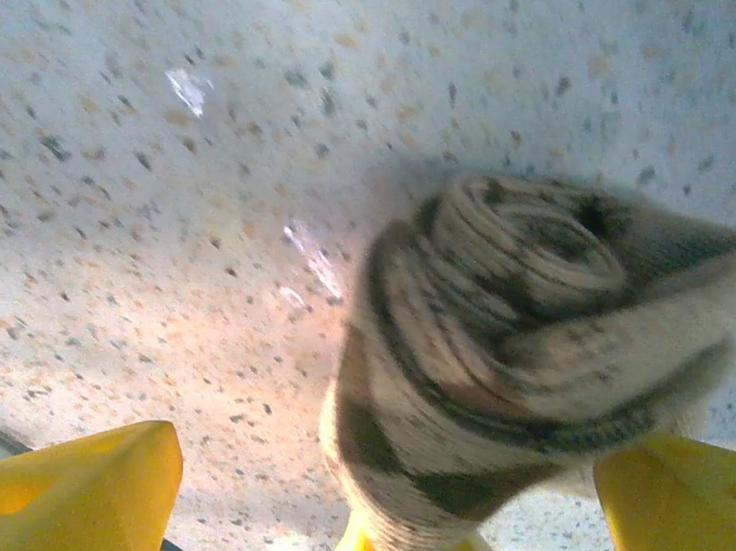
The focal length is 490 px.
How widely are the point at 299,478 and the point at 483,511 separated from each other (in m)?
0.094

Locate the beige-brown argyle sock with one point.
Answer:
(517, 333)

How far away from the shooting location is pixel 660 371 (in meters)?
0.076

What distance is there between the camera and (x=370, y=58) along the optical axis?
0.292 feet

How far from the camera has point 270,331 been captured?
12.7 cm

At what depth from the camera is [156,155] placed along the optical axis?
0.331ft

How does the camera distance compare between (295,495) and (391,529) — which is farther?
(295,495)

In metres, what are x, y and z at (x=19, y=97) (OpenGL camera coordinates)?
(-0.068, 0.035, -0.095)

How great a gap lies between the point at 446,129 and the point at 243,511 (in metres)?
0.150

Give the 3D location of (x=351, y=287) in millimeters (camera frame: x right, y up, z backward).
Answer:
(-4, -3, -118)

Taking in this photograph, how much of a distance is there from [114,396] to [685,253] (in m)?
0.147

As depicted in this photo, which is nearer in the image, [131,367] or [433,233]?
[433,233]

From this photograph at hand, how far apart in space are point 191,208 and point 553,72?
0.079 metres

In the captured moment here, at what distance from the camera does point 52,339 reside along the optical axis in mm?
130

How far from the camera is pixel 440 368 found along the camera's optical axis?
0.077 metres

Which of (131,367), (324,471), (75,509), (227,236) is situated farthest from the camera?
(324,471)

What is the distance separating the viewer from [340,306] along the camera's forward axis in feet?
0.398

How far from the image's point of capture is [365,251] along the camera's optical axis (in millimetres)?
112
